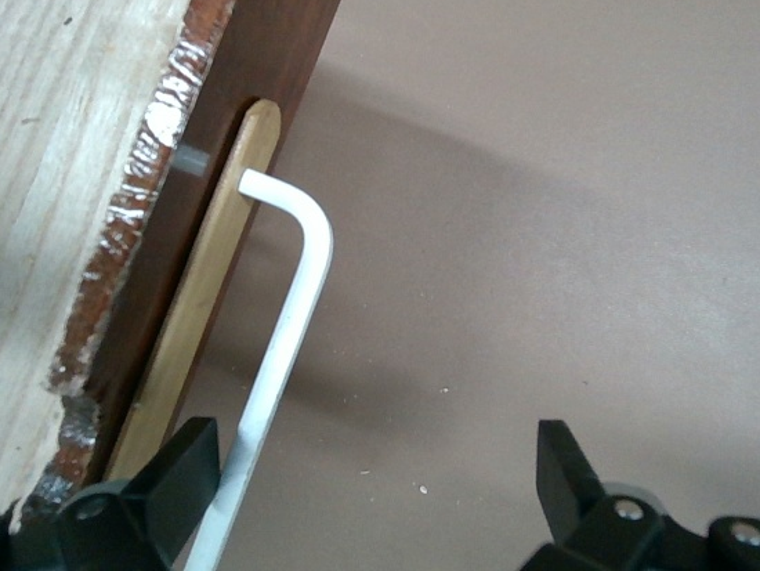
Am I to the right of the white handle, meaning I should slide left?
Yep
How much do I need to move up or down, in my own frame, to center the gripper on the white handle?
Up: 7.8 cm
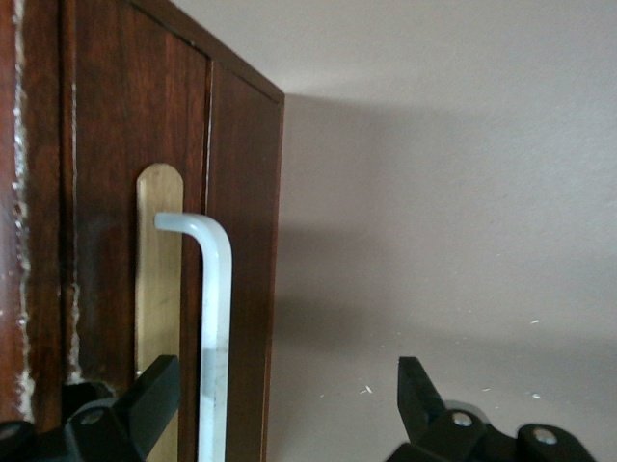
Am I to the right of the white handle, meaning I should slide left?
Yep
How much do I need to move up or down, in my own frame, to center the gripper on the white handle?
Up: 6.1 cm
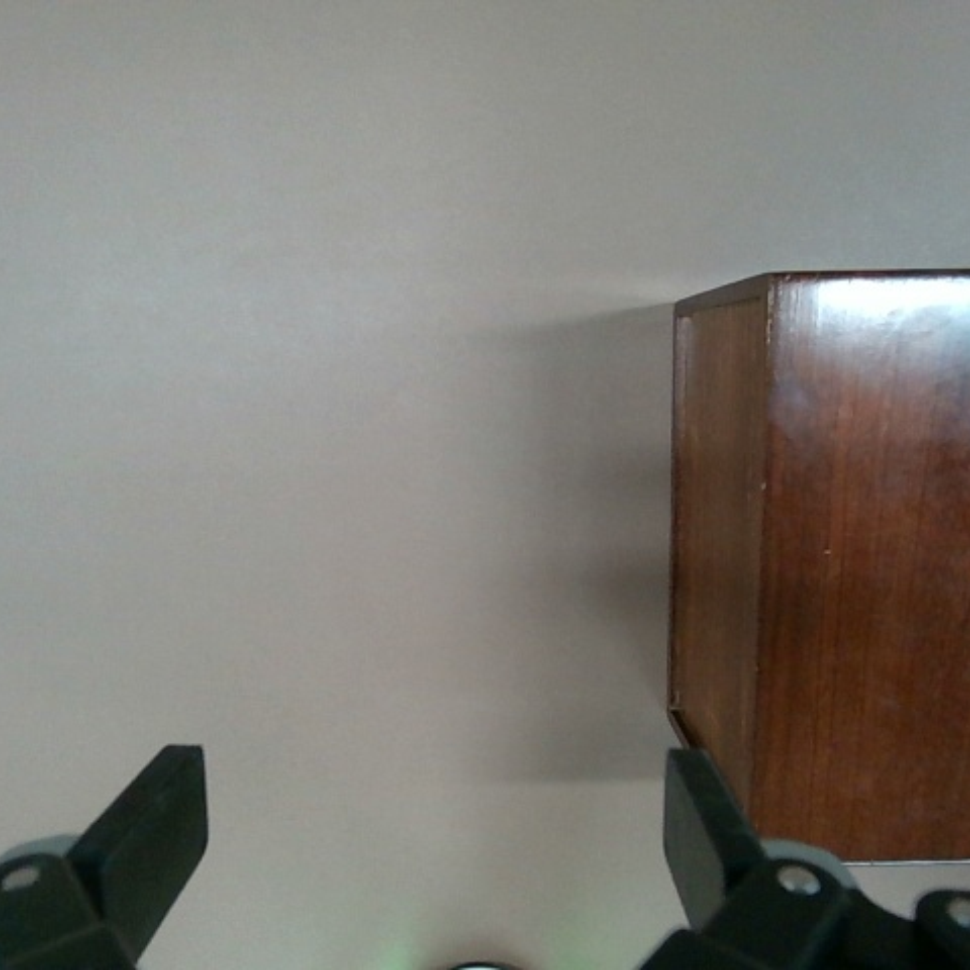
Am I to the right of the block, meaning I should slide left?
Nope
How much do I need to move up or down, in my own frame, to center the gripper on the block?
Up: 0.4 cm
